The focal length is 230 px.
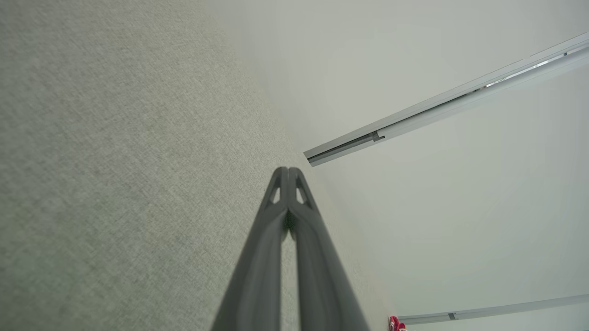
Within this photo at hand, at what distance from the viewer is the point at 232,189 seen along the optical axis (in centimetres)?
21.6

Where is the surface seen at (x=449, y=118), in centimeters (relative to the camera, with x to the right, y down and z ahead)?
(44.3, -11.1, 63.6)

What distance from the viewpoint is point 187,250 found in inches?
6.17

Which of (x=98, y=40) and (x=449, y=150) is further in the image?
(x=449, y=150)

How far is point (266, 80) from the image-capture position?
0.67 meters

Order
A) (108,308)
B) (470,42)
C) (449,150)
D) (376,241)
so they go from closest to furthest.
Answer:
(108,308) → (470,42) → (449,150) → (376,241)

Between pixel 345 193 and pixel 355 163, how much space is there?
132 mm

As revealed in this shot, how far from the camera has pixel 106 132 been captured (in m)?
0.14

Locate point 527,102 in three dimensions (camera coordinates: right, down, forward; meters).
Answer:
(0.620, -0.146, 0.575)

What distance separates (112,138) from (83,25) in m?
0.09

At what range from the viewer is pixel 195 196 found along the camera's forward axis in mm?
180

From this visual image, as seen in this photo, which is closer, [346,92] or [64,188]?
[64,188]

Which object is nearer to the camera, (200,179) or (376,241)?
(200,179)

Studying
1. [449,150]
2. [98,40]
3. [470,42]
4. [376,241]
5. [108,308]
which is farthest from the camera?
[376,241]

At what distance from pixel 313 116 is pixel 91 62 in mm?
589

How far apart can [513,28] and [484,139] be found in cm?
29.0

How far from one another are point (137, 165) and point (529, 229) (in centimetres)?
114.2

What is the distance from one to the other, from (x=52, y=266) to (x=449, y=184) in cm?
89.3

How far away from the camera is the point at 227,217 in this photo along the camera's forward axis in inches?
7.82

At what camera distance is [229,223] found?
19.8cm

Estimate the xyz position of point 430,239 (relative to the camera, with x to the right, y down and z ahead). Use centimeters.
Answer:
(52.6, 31.9, 85.8)

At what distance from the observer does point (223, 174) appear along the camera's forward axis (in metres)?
0.21

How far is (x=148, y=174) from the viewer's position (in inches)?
6.09
